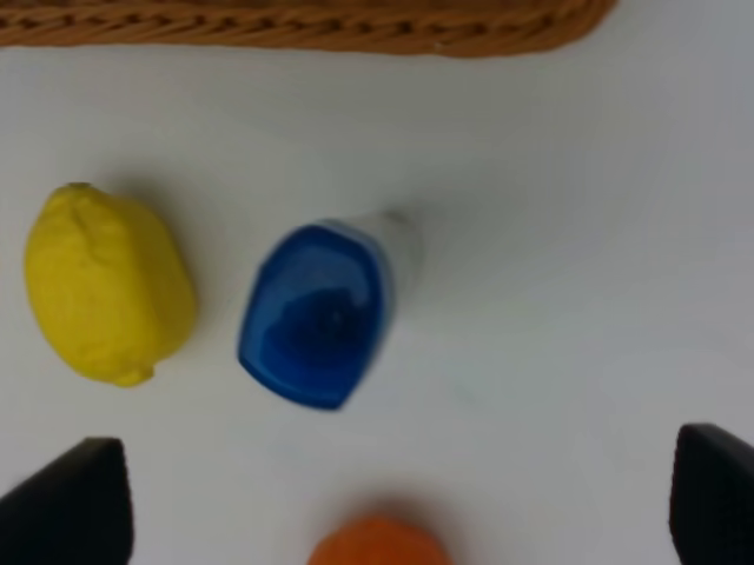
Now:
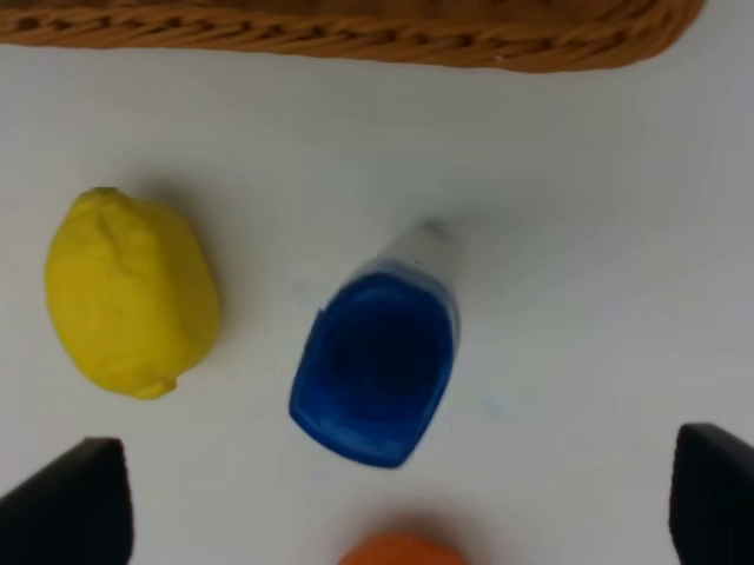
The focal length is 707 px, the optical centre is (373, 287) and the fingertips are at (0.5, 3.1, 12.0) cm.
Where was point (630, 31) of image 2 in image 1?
[557, 14]
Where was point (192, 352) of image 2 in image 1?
[167, 339]
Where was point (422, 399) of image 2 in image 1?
[359, 345]
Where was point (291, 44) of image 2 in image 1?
[244, 36]
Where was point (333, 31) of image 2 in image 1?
[282, 22]
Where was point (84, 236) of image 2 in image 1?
[58, 227]
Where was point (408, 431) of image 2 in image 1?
[346, 373]
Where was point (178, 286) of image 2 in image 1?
[150, 275]
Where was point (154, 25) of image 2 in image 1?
[115, 21]
